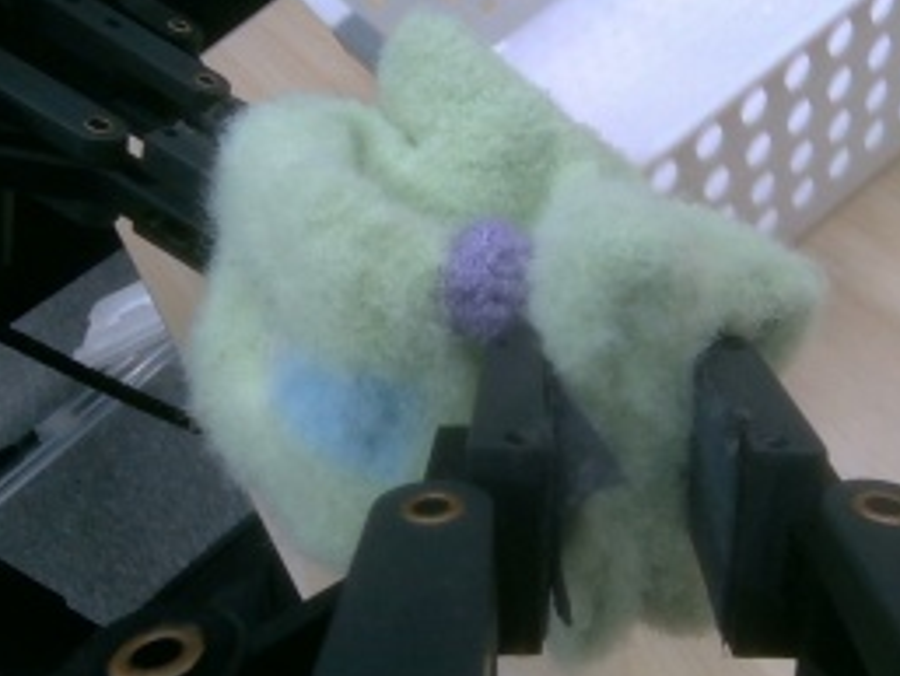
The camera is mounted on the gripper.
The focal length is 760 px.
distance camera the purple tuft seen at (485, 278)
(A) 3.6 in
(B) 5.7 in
A

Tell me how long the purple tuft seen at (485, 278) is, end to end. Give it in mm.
15 mm.

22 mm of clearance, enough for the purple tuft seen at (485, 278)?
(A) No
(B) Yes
B

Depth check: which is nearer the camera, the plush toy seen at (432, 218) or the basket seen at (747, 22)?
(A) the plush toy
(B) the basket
A

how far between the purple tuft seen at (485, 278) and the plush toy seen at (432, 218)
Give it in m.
0.013 m.

